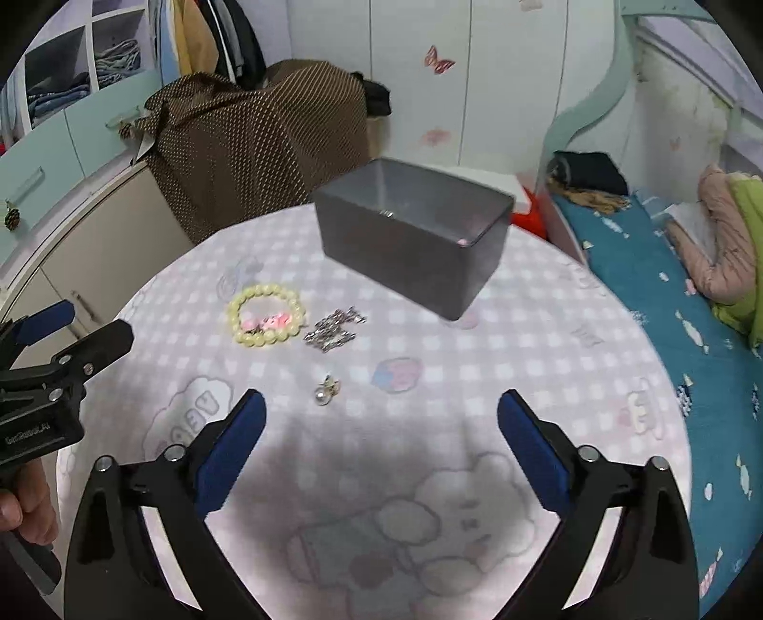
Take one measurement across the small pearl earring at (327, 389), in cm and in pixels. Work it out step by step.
Actual size ≈ 1.9 cm
Endpoints: (316, 402), (336, 380)
Size in pixels = √((336 − 316)² + (402 − 380)²) = 30 px
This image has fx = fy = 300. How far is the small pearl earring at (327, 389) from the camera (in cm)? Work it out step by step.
Depth = focal length × actual size ÷ size in pixels = 300 × 1.9 ÷ 30 = 19.0 cm
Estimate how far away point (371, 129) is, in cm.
113.2
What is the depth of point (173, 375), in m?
0.19
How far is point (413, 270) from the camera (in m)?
0.21
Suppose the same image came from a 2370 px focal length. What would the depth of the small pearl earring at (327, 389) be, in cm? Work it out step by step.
Depth = focal length × actual size ÷ size in pixels = 2370 × 1.9 ÷ 30 = 150.1 cm
